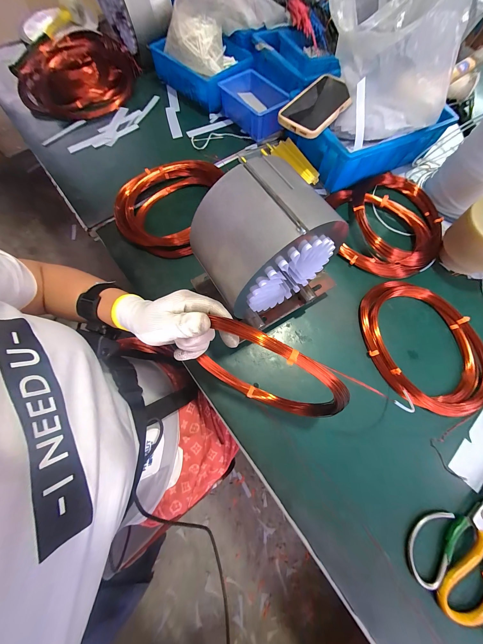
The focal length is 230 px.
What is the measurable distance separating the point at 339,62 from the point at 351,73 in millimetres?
71

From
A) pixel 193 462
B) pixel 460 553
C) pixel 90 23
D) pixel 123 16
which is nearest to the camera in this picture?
pixel 460 553

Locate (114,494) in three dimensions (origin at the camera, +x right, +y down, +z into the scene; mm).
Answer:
(-121, 166, 220)

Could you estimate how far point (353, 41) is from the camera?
355 mm

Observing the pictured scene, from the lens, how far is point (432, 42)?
0.318 metres

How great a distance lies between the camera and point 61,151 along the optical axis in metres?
0.498

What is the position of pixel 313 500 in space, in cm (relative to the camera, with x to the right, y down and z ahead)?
(9.4, 23.2, 29.7)

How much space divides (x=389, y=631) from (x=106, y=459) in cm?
43.4

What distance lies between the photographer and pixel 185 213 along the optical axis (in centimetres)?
46.6

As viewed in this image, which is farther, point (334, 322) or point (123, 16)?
point (123, 16)

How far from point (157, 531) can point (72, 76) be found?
1108 millimetres

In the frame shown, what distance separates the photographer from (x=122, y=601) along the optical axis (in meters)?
0.511

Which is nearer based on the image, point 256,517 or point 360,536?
point 360,536

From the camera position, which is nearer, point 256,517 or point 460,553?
point 460,553

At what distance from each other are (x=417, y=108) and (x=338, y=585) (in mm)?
693

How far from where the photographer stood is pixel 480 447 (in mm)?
326

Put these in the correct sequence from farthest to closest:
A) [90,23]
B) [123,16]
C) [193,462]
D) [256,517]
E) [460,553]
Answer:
[256,517]
[90,23]
[123,16]
[193,462]
[460,553]

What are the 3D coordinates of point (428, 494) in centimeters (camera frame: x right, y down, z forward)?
(24.8, 23.0, 30.5)

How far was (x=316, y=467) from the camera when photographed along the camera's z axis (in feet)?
1.032

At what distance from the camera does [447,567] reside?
0.907ft

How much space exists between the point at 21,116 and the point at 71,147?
0.196 metres

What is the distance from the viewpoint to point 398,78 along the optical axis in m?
0.354

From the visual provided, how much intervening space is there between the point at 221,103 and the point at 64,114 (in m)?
0.372
